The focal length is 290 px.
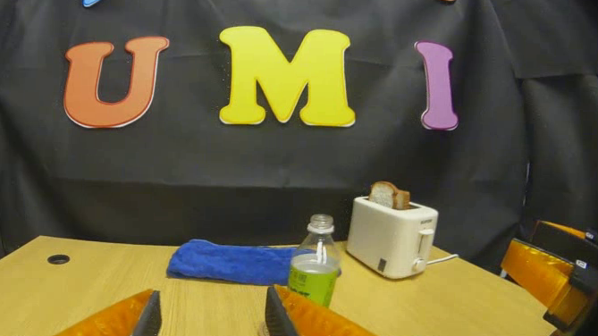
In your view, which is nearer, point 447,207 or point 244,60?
point 244,60

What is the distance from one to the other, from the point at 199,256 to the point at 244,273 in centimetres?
10.5

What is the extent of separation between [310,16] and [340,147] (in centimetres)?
41.9

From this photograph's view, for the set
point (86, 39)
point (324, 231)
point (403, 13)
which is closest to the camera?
point (324, 231)

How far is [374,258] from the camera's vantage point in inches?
22.48

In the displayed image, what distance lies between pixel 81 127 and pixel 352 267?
770 mm

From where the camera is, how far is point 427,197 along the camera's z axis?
785 mm

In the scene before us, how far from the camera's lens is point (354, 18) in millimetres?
731

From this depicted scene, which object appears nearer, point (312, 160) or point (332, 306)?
point (332, 306)

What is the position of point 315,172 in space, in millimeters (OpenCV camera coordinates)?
(41, 13, 704)

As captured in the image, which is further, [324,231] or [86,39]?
[86,39]

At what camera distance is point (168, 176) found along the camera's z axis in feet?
2.040

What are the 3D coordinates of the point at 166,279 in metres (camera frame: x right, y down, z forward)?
(-0.241, 0.247, 0.468)

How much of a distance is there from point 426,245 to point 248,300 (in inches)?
14.21

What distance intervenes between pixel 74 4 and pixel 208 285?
3.290 ft

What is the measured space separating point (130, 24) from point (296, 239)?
825 mm

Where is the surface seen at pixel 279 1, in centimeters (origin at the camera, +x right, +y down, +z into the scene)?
(-1.5, -53.4, 69.0)

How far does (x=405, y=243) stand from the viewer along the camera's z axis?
509 mm

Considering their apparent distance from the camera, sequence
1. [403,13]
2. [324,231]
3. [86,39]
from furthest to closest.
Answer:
1. [403,13]
2. [86,39]
3. [324,231]

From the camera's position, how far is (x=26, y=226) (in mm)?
509

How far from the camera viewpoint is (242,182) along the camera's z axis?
2.174ft

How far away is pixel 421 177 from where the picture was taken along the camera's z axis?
77.4 centimetres

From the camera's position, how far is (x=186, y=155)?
2.083ft
